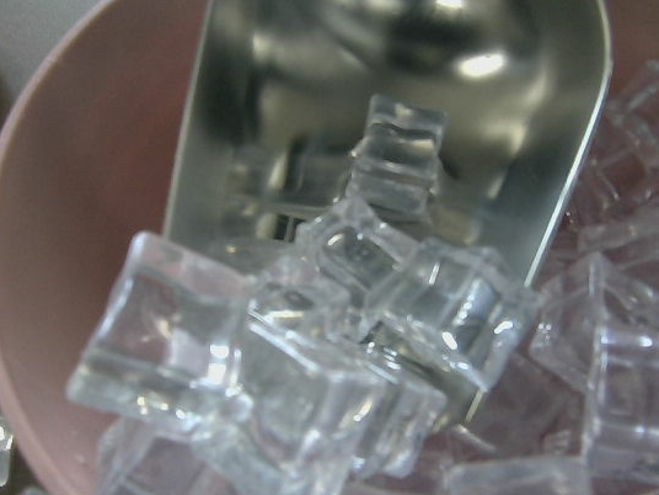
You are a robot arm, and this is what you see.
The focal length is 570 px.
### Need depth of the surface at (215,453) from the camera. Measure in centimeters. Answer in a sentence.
Along the camera's viewing axis, the surface at (215,453) is 10.5 centimeters out.

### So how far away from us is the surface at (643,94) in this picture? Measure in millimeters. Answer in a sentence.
The surface at (643,94) lies at roughly 177 millimeters from the camera.

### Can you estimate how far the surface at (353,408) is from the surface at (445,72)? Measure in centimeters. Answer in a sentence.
From the surface at (445,72) to the surface at (353,408) it is 10.5 centimeters.

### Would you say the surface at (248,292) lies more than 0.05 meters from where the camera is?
yes

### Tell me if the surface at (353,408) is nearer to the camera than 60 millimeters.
no

